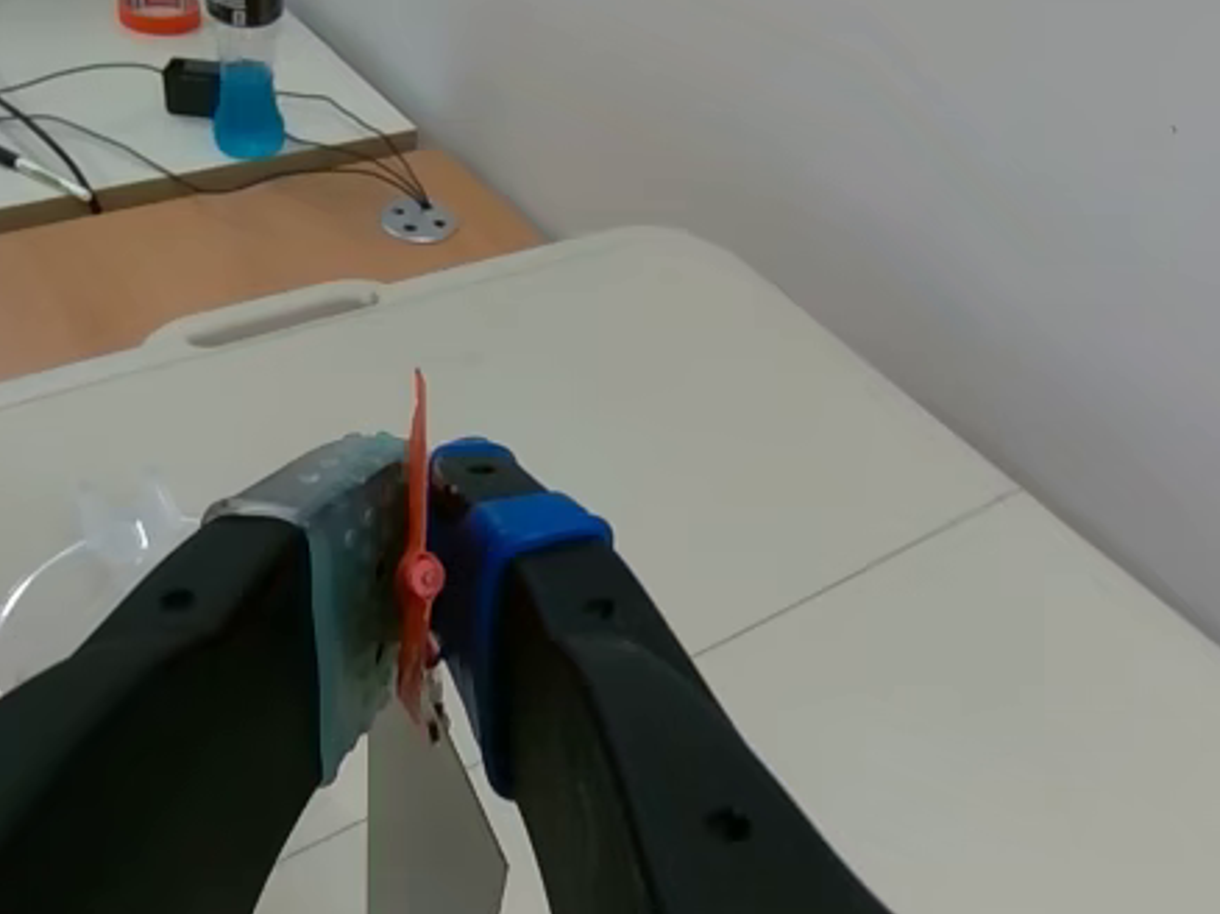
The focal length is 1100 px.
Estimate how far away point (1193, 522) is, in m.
0.613
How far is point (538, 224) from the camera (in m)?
1.058
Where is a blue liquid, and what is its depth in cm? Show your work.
Location: (246, 121)
Edge pixels: (249, 62), (249, 157)
Apparent size = 157 - 62 = 95 px
Real size ~ 9.1 cm
Depth = focal length * real size / apparent size = 1100 * 9.1 / 95 = 105.4 cm
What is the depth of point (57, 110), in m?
1.084
